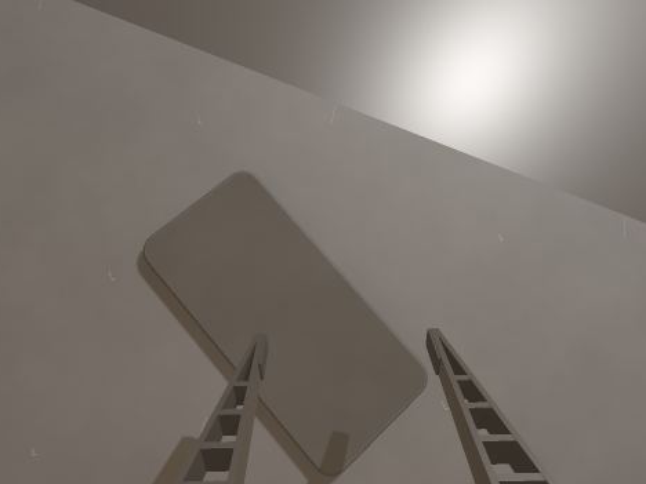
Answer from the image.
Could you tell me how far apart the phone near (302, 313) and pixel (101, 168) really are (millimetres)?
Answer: 142
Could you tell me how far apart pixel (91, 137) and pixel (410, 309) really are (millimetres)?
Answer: 209
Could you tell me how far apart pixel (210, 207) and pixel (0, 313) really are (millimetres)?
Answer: 121
